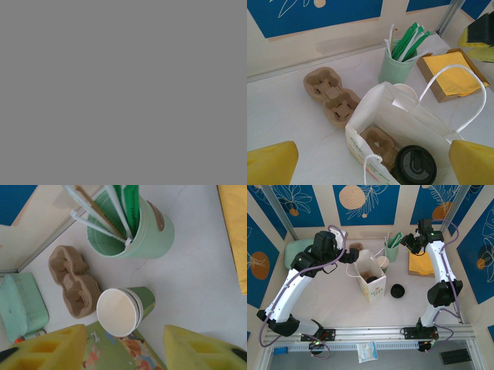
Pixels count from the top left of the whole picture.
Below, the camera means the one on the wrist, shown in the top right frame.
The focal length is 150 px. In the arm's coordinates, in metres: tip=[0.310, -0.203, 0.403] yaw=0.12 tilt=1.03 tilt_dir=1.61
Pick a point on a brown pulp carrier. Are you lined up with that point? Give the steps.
Brown pulp carrier: at (378, 143)
Going straight down, the gripper lands at: (355, 181)
Gap right in the image ~ 0.066 m
Gap up in the image ~ 0.101 m
Image right, in the arm's axes = (cos(yaw), sin(yaw)) = (cos(0.12), sin(0.12)) = (0.993, 0.120)
Image up, in the arm's axes = (-sin(yaw), cos(yaw)) = (-0.120, 0.993)
Move = gap right * image right + gap up * image up = 0.066 * (0.993, 0.120) + 0.101 * (-0.120, 0.993) = (0.053, 0.108) m
New position = tip + move = (0.310, -0.203) + (0.053, 0.108) = (0.363, -0.095) m
Length of the move = sqrt(0.053**2 + 0.108**2) = 0.120 m
Lined up (within 0.02 m)? 0.120 >= 0.02, so no
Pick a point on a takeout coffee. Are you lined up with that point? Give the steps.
Takeout coffee: at (415, 169)
Going straight down, the gripper lands at: (355, 181)
Gap right in the image ~ 0.121 m
Gap up in the image ~ 0.015 m
Image right, in the arm's axes = (cos(yaw), sin(yaw)) = (cos(0.12), sin(0.12)) = (0.993, 0.120)
Image up, in the arm's axes = (-sin(yaw), cos(yaw)) = (-0.120, 0.993)
Move = gap right * image right + gap up * image up = 0.121 * (0.993, 0.120) + 0.015 * (-0.120, 0.993) = (0.118, 0.029) m
New position = tip + move = (0.310, -0.203) + (0.118, 0.029) = (0.428, -0.174) m
Length of the move = sqrt(0.118**2 + 0.029**2) = 0.122 m
Lined up (within 0.02 m)? 0.122 >= 0.02, so no
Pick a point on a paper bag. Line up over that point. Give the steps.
Paper bag: at (408, 115)
Going straight down, the gripper lands at: (355, 181)
Gap right in the image ~ 0.099 m
Gap up in the image ~ 0.108 m
Image right, in the arm's axes = (cos(yaw), sin(yaw)) = (cos(0.12), sin(0.12)) = (0.993, 0.120)
Image up, in the arm's axes = (-sin(yaw), cos(yaw)) = (-0.120, 0.993)
Move = gap right * image right + gap up * image up = 0.099 * (0.993, 0.120) + 0.108 * (-0.120, 0.993) = (0.085, 0.119) m
New position = tip + move = (0.310, -0.203) + (0.085, 0.119) = (0.395, -0.084) m
Length of the move = sqrt(0.085**2 + 0.119**2) = 0.146 m
Lined up already (within 0.02 m)? 0.146 >= 0.02, so no
